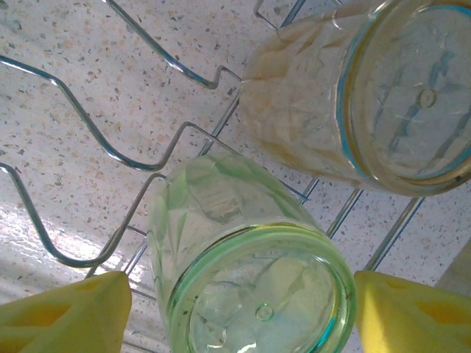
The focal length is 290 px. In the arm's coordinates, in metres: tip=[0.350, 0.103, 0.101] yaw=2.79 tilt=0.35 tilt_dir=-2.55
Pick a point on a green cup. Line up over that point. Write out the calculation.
Green cup: pixel (221, 213)
Spot straight below the gripper: (240, 286)
Gap right in the image: about -0.006 m
Gap up in the image: about 0.025 m
Image right, in the arm's axes = (cos(yaw), sin(yaw)) = (cos(2.79), sin(2.79)) = (-0.939, 0.344)
Image up, in the arm's axes = (-sin(yaw), cos(yaw)) = (-0.344, -0.939)
Move = gap right * image right + gap up * image up = -0.006 * (-0.939, 0.344) + 0.025 * (-0.344, -0.939) = (-0.003, -0.026) m
Target = tip + move = (0.350, 0.103) + (-0.003, -0.026) = (0.347, 0.077) m
Length of the move = sqrt((-0.003)^2 + (-0.026)^2) = 0.026 m
Already lined up (within 0.02 m)? 0.026 >= 0.02, so no
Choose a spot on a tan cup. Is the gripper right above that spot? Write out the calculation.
Tan cup: pixel (330, 95)
Spot straight below the gripper: (240, 286)
Gap right in the image: about 0.022 m
Gap up in the image: about 0.058 m
Image right, in the arm's axes = (cos(yaw), sin(yaw)) = (cos(2.79), sin(2.79)) = (-0.939, 0.344)
Image up, in the arm's axes = (-sin(yaw), cos(yaw)) = (-0.344, -0.939)
Move = gap right * image right + gap up * image up = 0.022 * (-0.939, 0.344) + 0.058 * (-0.344, -0.939) = (-0.041, -0.047) m
Target = tip + move = (0.350, 0.103) + (-0.041, -0.047) = (0.309, 0.056) m
Length of the move = sqrt((-0.041)^2 + (-0.047)^2) = 0.062 m
Lined up (within 0.02 m)? 0.062 >= 0.02, so no
